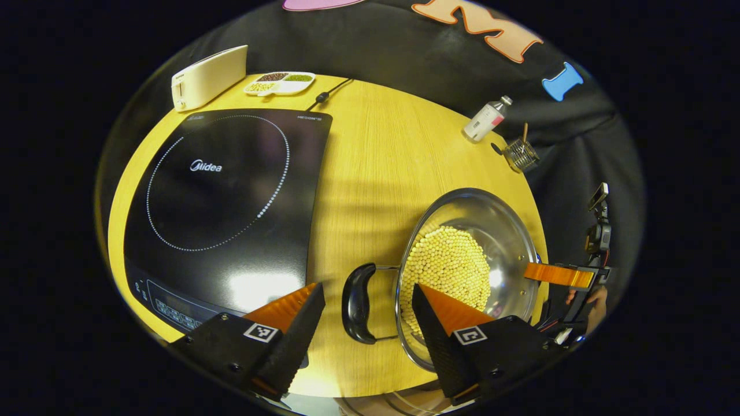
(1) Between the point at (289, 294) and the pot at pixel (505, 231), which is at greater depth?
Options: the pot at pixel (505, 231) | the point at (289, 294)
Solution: the pot at pixel (505, 231)
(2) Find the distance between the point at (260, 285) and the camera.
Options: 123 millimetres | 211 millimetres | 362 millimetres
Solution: 123 millimetres
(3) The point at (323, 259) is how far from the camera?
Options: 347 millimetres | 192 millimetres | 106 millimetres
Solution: 192 millimetres
